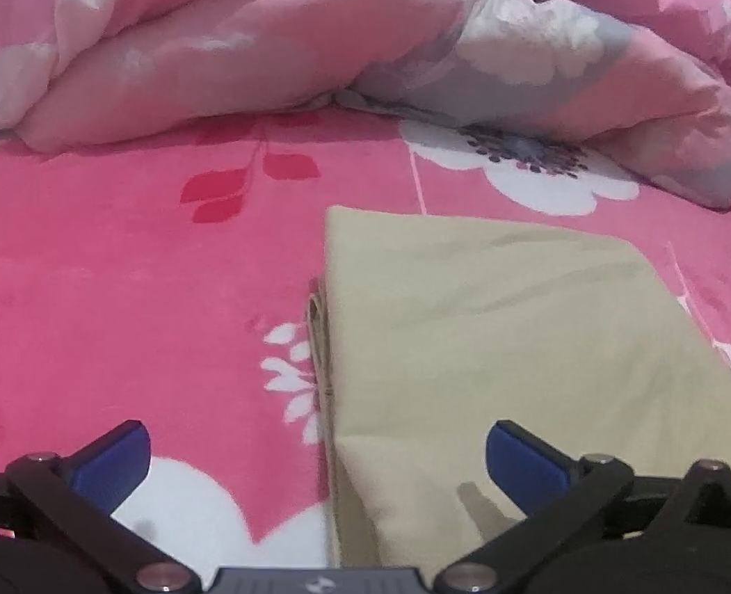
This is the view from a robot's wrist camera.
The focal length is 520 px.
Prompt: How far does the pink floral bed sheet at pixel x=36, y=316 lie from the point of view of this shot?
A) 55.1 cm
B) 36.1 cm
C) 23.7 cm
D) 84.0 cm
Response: C)

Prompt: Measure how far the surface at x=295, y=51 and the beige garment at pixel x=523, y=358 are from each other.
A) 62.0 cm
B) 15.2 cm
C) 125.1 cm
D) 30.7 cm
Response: D)

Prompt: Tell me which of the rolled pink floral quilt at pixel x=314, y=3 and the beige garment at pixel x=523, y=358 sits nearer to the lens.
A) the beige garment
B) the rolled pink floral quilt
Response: A)

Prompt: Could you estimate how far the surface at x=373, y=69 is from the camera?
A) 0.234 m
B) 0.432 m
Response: B)

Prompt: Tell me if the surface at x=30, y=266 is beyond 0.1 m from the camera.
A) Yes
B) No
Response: A)

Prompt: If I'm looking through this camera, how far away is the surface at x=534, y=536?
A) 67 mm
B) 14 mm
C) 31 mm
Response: A)

